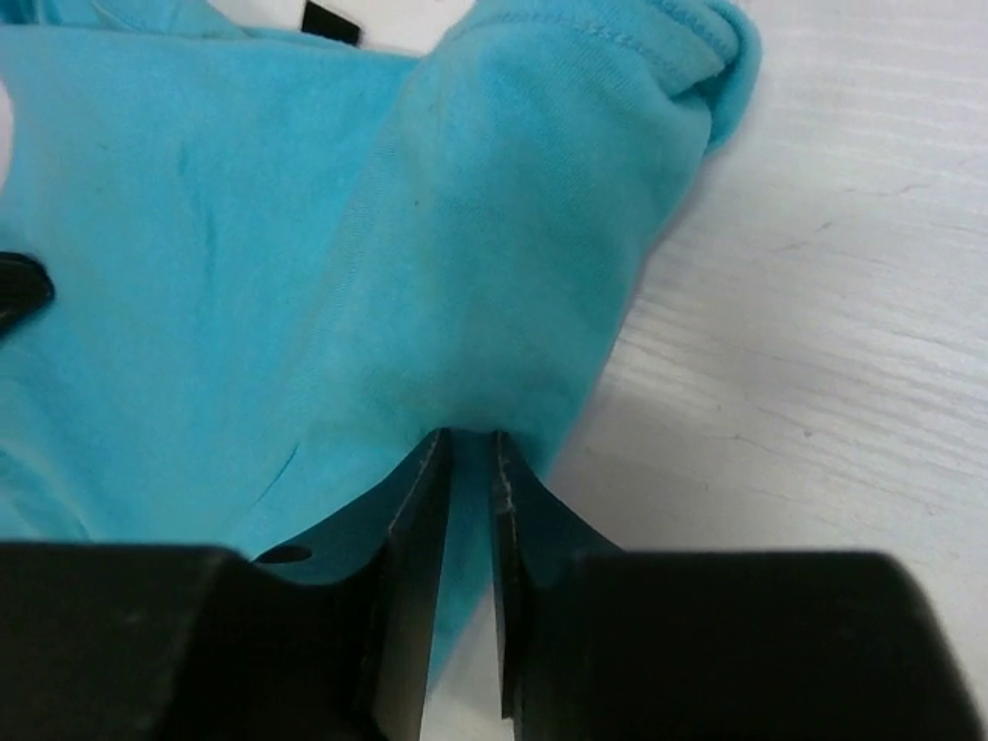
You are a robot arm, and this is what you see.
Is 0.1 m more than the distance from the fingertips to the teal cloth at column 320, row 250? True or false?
true

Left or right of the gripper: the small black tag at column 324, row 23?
For the small black tag at column 324, row 23, it's left.

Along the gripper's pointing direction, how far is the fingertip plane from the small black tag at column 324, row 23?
Roughly 0.095 m.

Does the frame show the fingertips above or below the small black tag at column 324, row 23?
The fingertips appear below the small black tag at column 324, row 23 in the frame.

